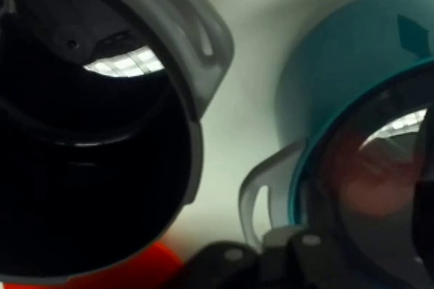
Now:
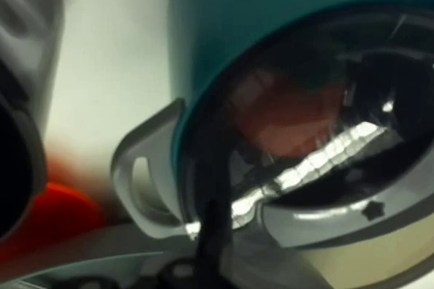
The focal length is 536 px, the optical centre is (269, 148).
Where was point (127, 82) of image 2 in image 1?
[230, 150]
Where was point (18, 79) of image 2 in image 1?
[194, 101]
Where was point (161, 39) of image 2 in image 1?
[265, 112]
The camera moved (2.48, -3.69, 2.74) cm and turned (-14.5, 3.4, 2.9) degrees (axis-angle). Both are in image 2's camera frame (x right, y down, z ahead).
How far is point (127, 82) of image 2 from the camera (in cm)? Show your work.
Same point in image 1: (230, 150)
Lens distortion: small
Without the rotation = (230, 150) rotated by (14.5, -3.4, -2.9) degrees = (193, 14)
Shift in y = 14 - 82 = -68 px
Pixels from centre = 14 - 148 = -134 px
Depth = (focal length * move down - pixels from centre * move ahead) / shift = (536 * (-3.69) - (-134) * 2.74) / (-68) = (-1977.84 - (-367.16)) / (-68) = -1610.68 / (-68) = 23.7 cm
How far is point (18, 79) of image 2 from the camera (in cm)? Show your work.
Same point in image 1: (194, 101)
Lens distortion: small
Without the rotation = (194, 101) rotated by (14.5, -3.4, -2.9) degrees = (150, -38)
Shift in x = 150 - 18 = 132 px
Pixels from centre = 150 - 269 = -119 px
Depth = (focal length * move right - pixels from centre * move ahead) / shift = (536 * 2.48 - (-119) * 2.74) / 132 = (1329.28 - (-326.06)) / 132 = 1655.34 / 132 = 12.5 cm
